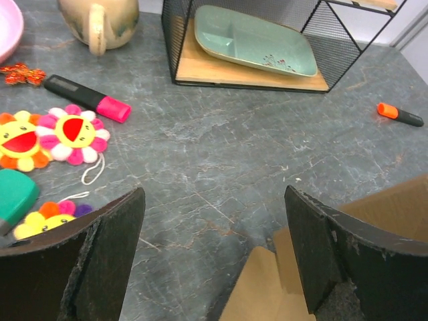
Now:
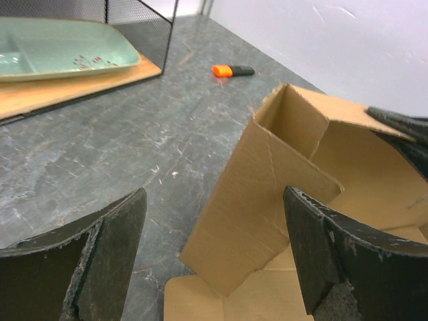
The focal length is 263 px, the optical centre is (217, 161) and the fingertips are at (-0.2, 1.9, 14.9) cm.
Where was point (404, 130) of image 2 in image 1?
out of view
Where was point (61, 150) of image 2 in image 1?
[226, 120]
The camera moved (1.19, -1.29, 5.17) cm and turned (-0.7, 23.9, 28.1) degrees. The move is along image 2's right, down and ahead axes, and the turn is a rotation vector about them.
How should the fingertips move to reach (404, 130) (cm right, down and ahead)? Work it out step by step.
Match in image 1: out of view, so can't triangulate
Estimated depth ≈ 16.6 cm
Right of the camera ≈ 12.0 cm
Down from the camera ≈ -2.0 cm
From the fingertips = (right, down, depth) − fingertips = (12.0, -2.0, 16.6) − (-0.2, 1.9, 14.9) = (12.2, -3.9, 1.7) cm
Between the fingers? no
